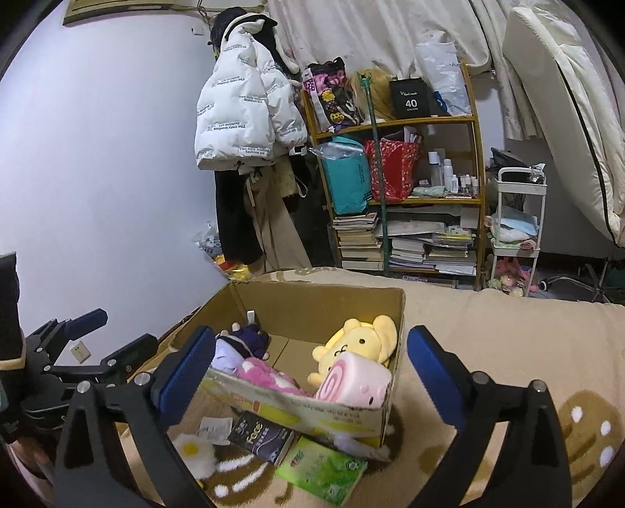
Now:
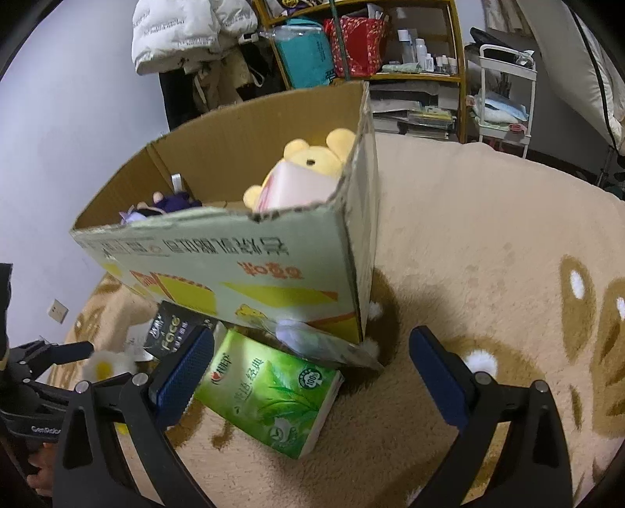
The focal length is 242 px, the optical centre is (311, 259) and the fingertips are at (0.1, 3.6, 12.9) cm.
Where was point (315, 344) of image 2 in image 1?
[356, 448]
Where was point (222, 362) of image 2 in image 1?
[297, 455]
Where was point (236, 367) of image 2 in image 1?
[307, 458]
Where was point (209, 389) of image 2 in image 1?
[288, 469]
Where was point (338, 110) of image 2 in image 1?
[384, 303]
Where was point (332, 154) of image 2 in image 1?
[376, 336]
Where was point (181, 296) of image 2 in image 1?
[269, 414]
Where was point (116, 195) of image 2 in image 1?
[204, 322]
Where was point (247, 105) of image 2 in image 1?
[321, 286]
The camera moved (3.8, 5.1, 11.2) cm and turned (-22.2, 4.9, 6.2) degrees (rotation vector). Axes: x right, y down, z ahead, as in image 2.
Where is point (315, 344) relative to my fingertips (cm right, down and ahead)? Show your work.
In image 1: (356, 448)
Lens distortion: too large to triangulate
Depth by eye ~ 11.6 cm
Right of the camera ~ 0.2 cm
Down from the camera ~ 4.3 cm
From the fingertips = (right, down, depth) - fingertips = (0.2, 4.3, 11.6) - (0.1, 3.6, 12.9) = (0.1, 0.7, -1.3) cm
Between the fingers? yes
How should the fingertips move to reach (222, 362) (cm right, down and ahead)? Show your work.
In image 1: (297, 455)
Lens distortion: too large to triangulate
Depth by eye ~ 12.6 cm
Right of the camera ~ -5.3 cm
Down from the camera ~ 6.1 cm
From the fingertips = (right, down, depth) - fingertips = (-5.3, 6.1, 12.6) - (0.1, 3.6, 12.9) = (-5.4, 2.5, -0.3) cm
Between the fingers? no
